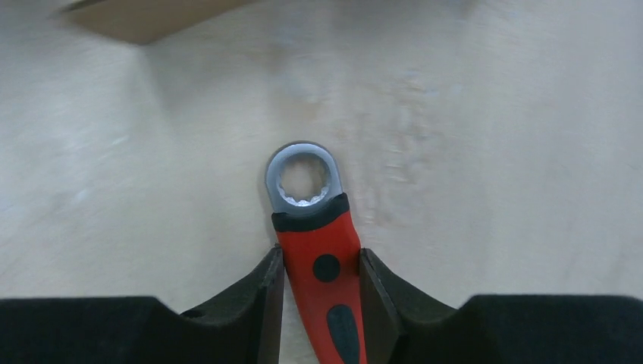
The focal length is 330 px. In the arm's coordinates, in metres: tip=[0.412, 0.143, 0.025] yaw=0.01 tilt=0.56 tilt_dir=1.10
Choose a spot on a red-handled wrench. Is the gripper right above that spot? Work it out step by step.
Red-handled wrench: at (318, 238)
Spot straight below the gripper: (323, 244)
Error right in the picture ~ -0.004 m
Error up in the picture ~ 0.005 m
Picture right, in the arm's axes = (cos(yaw), sin(yaw)) = (cos(0.01), sin(0.01)) = (1.000, 0.010)
Picture up, in the arm's axes = (-sin(yaw), cos(yaw)) = (-0.010, 1.000)
Move = error right * picture right + error up * picture up = -0.004 * (1.000, 0.010) + 0.005 * (-0.010, 1.000) = (-0.004, 0.005) m
Goal = tip + move = (0.412, 0.143) + (-0.004, 0.005) = (0.408, 0.148) m
Length of the move = sqrt((-0.004)**2 + 0.005**2) = 0.006 m
Lined up (within 0.02 m)? 0.006 < 0.02, so yes
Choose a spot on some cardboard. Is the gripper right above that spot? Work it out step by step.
Cardboard: at (137, 22)
Spot straight below the gripper: (323, 244)
Error right in the picture ~ -0.062 m
Error up in the picture ~ 0.090 m
Picture right, in the arm's axes = (cos(yaw), sin(yaw)) = (cos(0.01), sin(0.01)) = (1.000, 0.010)
Picture up, in the arm's axes = (-sin(yaw), cos(yaw)) = (-0.010, 1.000)
Move = error right * picture right + error up * picture up = -0.062 * (1.000, 0.010) + 0.090 * (-0.010, 1.000) = (-0.063, 0.089) m
Goal = tip + move = (0.412, 0.143) + (-0.063, 0.089) = (0.349, 0.232) m
Length of the move = sqrt((-0.063)**2 + 0.089**2) = 0.109 m
Lined up (within 0.02 m)? 0.109 >= 0.02, so no
